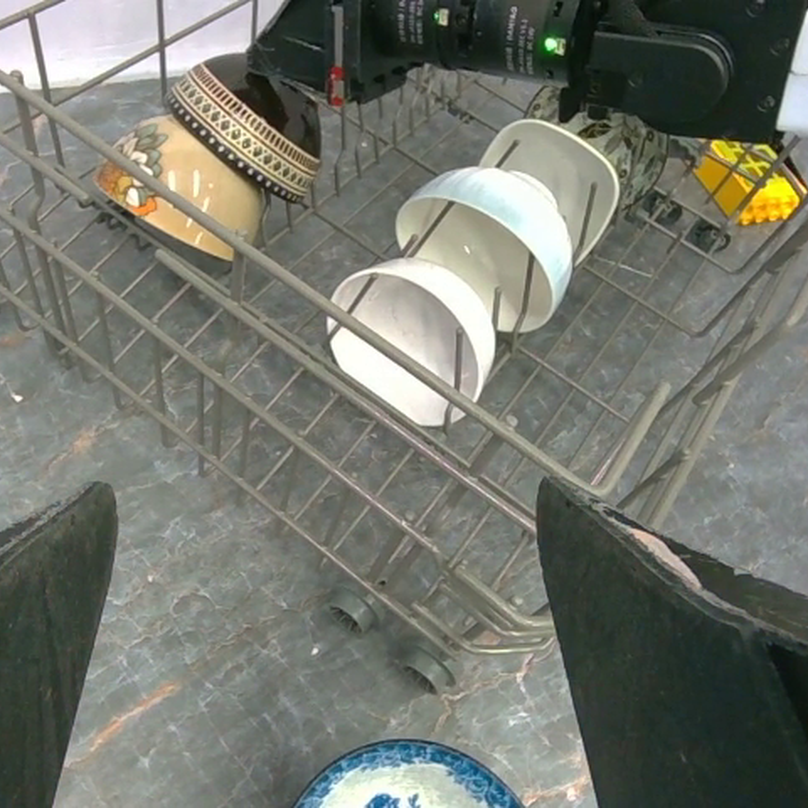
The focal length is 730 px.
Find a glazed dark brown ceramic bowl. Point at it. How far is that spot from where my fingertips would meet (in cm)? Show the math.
Where the fingertips would meet: pixel (323, 497), depth ~ 14.9 cm
Glazed dark brown ceramic bowl: pixel (249, 116), depth ~ 46.0 cm
Ahead = object depth - fingertip depth = 46.0 - 14.9 = 31.1 cm
Right of the fingertips ~ -5.1 cm
Down from the fingertips ~ -20.2 cm
Total distance = sqrt(ahead**2 + right**2 + down**2) = sqrt(31.1**2 + (-5.1)**2 + (-20.2)**2) = 37.4 cm
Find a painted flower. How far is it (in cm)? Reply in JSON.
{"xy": [150, 143], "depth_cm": 44.1}
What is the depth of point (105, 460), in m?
0.471
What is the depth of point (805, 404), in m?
0.572
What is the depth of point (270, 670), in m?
0.415
